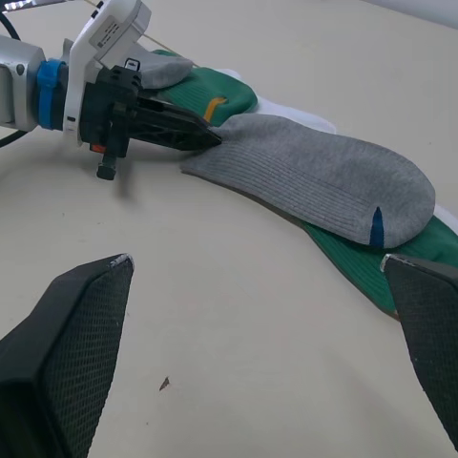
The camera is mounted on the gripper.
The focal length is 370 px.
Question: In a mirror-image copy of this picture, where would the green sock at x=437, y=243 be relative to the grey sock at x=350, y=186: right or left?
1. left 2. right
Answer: 1

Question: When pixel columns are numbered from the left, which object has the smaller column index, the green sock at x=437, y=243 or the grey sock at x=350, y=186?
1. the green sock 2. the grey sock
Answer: 2

